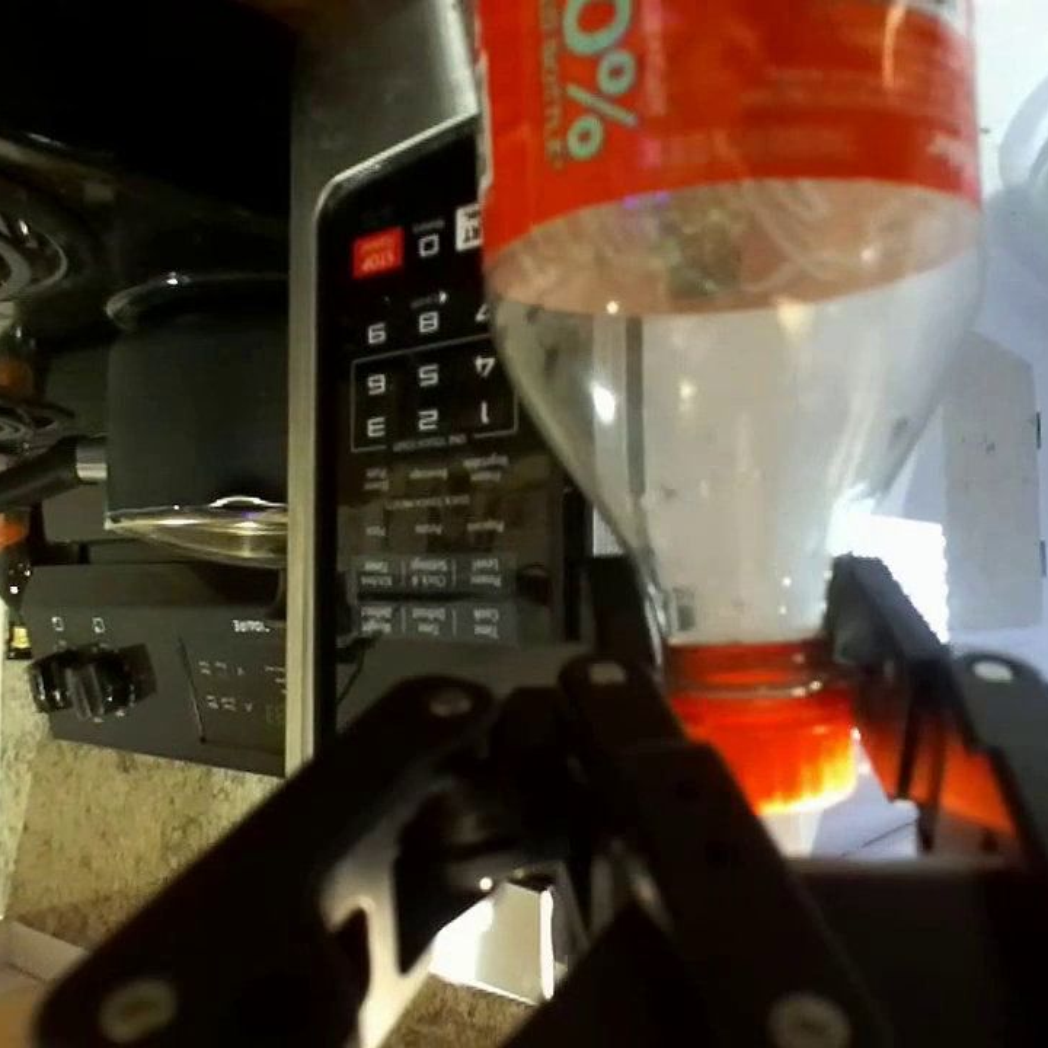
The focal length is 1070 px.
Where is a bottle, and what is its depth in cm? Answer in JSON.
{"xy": [728, 140], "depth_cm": 12.8}
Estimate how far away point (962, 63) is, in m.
0.136
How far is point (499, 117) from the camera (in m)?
0.144
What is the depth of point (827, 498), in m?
0.147
